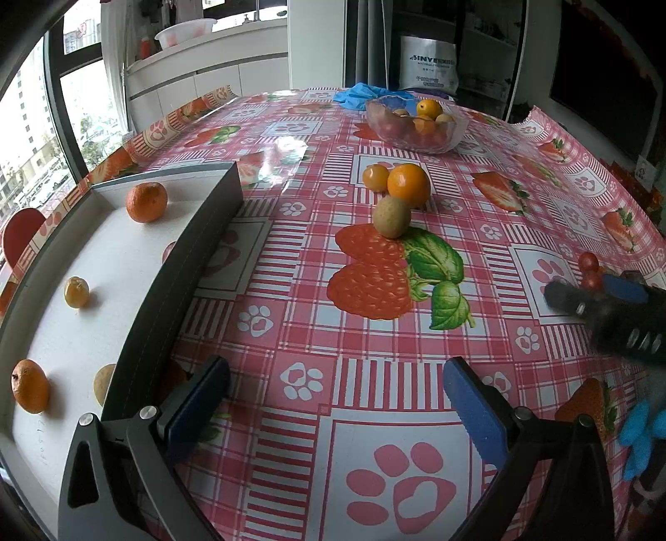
What gripper opening do I need for the kiwi located at (391,217)?
[a] 4.6 cm [b] 2.4 cm
[b]
Estimate how far from the lens the mandarin located at (147,202) is.
[a] 10.4 cm [b] 23.9 cm [c] 15.8 cm
[c]
How far is the blue cloth located at (358,93) located from the smaller orange located at (376,178)?
[a] 59.2 cm [b] 34.1 cm
[b]
Which is farther out, the kiwi located at (391,217) or the grey tray located at (196,233)?
[a] the kiwi [b] the grey tray
[a]
i need the depth for the smaller orange located at (376,178)
[a] 7.0 cm [b] 11.4 cm [c] 18.6 cm [d] 30.4 cm
[c]
Estimate depth: the blue cloth located at (358,93).
[a] 83.9 cm [b] 38.3 cm
[b]
